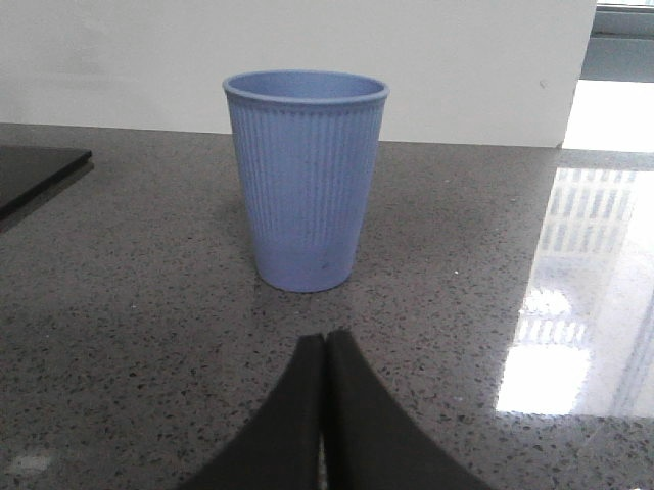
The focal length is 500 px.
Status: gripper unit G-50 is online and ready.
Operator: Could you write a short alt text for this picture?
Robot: A blue ribbed cup stands on a speckled grey countertop, with a dark gripper in the foreground.
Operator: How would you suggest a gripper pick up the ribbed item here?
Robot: Grip it gently around its sides and keep it upright, since it may flex if squeezed too hard.
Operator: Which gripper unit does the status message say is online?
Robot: The status message says unit G-50 is online.
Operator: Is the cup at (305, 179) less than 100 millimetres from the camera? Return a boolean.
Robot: false
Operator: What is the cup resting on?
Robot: A speckled, shiny countertop
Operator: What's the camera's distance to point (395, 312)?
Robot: 262 millimetres
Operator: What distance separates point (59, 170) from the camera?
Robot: 409 millimetres
